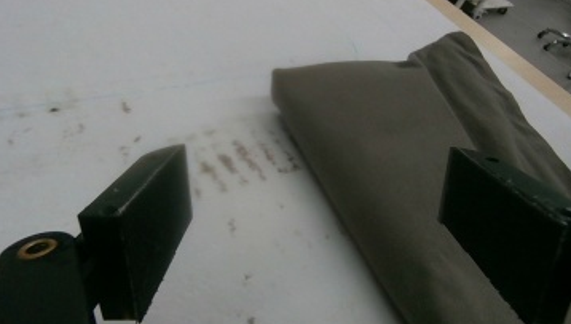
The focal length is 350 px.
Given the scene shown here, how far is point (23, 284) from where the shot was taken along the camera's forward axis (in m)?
0.05

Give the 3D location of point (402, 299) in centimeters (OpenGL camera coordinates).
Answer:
(4.9, -5.7, -14.6)

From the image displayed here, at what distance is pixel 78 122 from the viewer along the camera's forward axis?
0.17 metres

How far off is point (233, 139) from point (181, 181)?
0.09m

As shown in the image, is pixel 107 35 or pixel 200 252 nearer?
pixel 200 252

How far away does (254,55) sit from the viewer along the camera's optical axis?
244 millimetres

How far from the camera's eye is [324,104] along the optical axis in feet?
0.60

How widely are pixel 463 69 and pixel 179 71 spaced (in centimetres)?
18.3

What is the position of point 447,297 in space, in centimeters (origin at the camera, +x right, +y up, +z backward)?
(6.3, -5.3, -13.7)

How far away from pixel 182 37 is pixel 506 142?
0.707ft

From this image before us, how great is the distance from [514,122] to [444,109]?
6.1 cm

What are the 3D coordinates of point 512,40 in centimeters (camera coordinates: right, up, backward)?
(168.4, 90.0, -255.1)

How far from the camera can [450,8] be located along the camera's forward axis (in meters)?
0.49

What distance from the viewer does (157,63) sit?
0.684 ft

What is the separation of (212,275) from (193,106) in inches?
3.84

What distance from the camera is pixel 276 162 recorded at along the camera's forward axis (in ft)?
0.62

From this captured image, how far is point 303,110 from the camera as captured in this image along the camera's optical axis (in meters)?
0.18

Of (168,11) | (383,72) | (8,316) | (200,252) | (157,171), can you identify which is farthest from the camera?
(168,11)

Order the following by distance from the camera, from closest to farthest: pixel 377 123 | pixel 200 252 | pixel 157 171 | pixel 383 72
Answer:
1. pixel 157 171
2. pixel 200 252
3. pixel 377 123
4. pixel 383 72

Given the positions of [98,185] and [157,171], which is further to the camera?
[98,185]

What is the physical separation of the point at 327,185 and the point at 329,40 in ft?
0.54

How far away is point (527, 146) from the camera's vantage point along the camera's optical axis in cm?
22.0

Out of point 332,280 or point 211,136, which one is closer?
point 332,280
